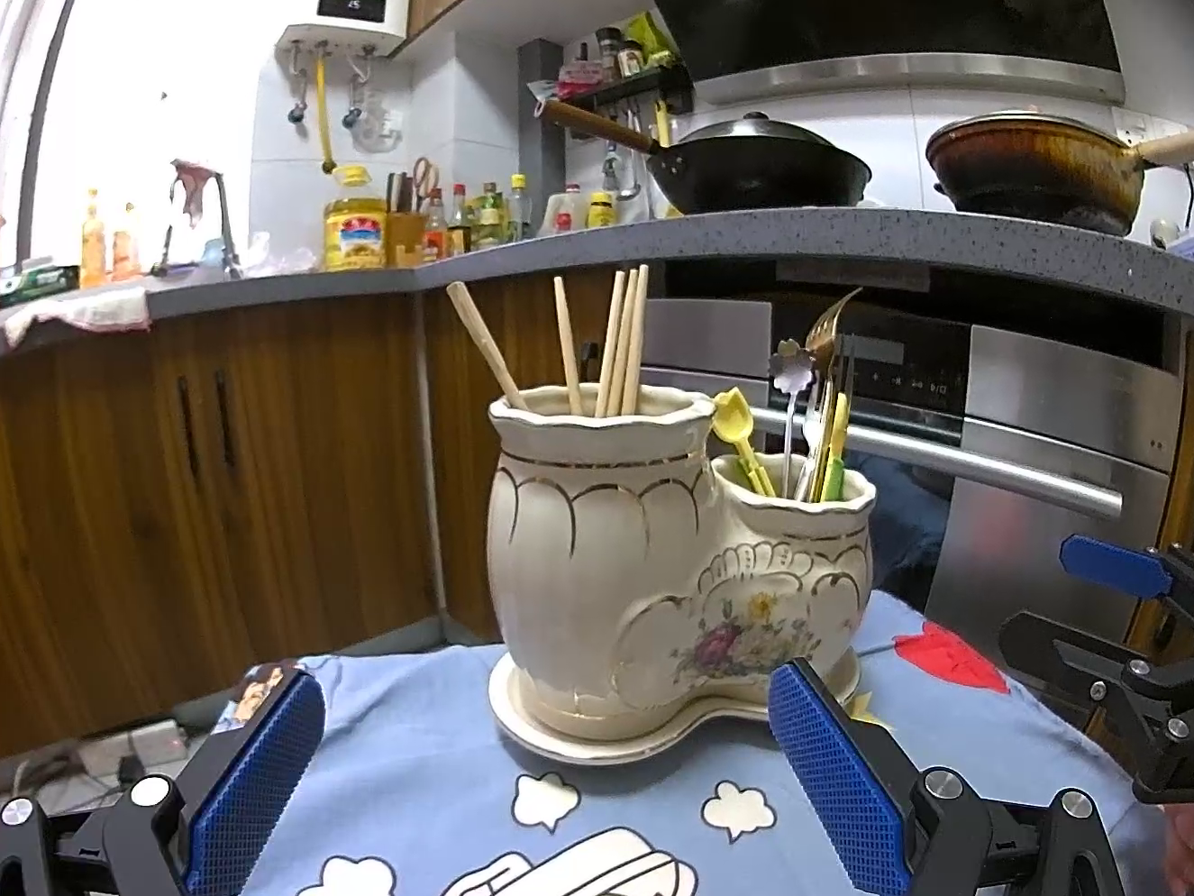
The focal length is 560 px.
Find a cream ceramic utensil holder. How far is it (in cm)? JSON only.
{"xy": [640, 570], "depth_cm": 18.0}
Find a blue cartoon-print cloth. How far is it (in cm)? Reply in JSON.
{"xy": [640, 832], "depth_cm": 19.0}
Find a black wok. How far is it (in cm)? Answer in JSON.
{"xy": [756, 166], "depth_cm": 60.2}
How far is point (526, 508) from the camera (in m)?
0.188
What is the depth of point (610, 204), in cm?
117.3
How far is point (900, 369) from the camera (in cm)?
38.5
